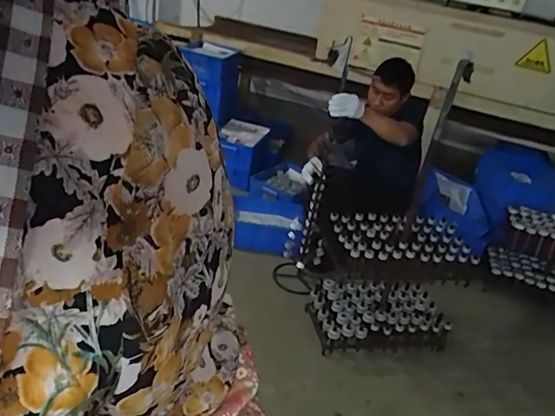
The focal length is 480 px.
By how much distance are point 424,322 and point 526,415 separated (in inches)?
17.55

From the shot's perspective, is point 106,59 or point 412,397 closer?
point 106,59

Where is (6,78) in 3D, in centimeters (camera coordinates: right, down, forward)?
(-7.6, -3.6, 13.5)

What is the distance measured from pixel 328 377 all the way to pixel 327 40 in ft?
6.198

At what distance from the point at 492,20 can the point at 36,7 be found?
282.9 centimetres

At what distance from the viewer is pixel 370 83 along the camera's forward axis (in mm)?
2139

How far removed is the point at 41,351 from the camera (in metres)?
0.146

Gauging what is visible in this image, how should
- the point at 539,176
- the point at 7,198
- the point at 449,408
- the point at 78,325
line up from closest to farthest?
the point at 7,198
the point at 78,325
the point at 449,408
the point at 539,176

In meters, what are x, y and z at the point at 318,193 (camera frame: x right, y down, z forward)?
(0.174, -0.060, 2.012)

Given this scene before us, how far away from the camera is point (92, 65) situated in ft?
0.496

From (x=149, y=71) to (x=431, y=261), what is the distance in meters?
1.567

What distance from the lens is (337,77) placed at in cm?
270.9

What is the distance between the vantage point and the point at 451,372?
69.96 inches

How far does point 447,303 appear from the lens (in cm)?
184.3

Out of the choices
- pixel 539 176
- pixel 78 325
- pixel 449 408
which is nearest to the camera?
pixel 78 325

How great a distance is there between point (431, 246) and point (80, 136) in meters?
1.645

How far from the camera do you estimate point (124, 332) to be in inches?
6.42

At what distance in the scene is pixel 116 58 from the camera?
156 millimetres

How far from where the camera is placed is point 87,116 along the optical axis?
0.147 metres

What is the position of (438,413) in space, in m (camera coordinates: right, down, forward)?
(0.549, 0.703, 1.640)

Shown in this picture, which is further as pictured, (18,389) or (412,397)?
(412,397)

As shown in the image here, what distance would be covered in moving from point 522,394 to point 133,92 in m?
1.982

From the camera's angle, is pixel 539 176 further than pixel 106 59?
Yes
